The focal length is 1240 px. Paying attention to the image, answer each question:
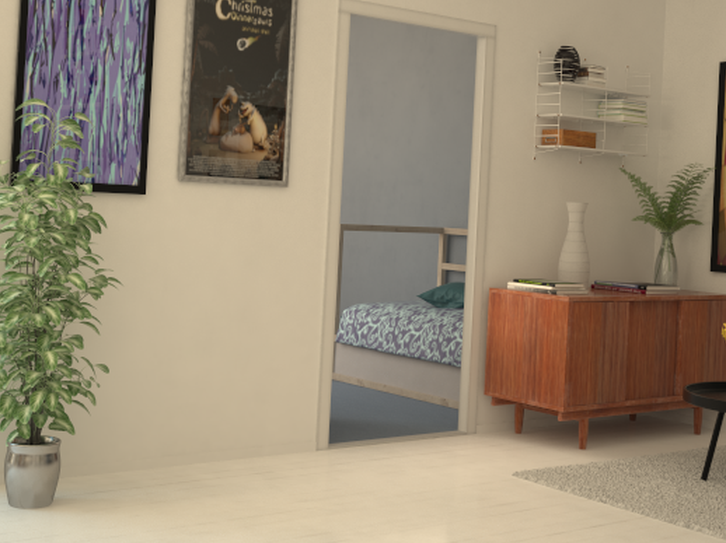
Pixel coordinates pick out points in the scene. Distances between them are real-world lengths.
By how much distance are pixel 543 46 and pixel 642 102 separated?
0.67m

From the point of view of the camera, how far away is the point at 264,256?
5.40 meters

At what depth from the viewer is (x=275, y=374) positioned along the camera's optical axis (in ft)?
18.0

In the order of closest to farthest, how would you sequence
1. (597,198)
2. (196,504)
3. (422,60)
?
(196,504), (597,198), (422,60)

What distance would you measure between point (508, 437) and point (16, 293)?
2.74 m

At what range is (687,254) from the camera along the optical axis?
266 inches

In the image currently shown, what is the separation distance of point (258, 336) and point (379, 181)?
12.3 ft

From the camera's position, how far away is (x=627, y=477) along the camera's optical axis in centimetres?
519

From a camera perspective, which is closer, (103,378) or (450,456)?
(103,378)

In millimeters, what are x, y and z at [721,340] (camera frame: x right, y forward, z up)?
(1866, 6408, -364)

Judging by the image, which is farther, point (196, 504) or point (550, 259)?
point (550, 259)

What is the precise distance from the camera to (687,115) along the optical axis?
22.1 feet

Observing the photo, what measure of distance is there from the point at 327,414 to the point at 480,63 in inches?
73.9

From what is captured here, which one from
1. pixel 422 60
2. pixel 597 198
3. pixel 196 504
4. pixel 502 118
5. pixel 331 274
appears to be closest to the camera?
pixel 196 504

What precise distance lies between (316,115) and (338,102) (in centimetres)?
13

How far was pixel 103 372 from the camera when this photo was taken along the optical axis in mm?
5000

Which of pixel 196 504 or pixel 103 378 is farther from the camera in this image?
pixel 103 378

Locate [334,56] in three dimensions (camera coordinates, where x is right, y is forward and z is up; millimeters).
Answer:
(-129, 5532, 963)

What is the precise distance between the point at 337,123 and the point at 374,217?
11.4 feet

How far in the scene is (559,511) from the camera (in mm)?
4670

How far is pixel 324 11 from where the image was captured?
548 centimetres

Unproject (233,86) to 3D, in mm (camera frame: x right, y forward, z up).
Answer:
(-543, 5223, 780)

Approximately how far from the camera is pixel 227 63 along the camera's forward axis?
5.20m
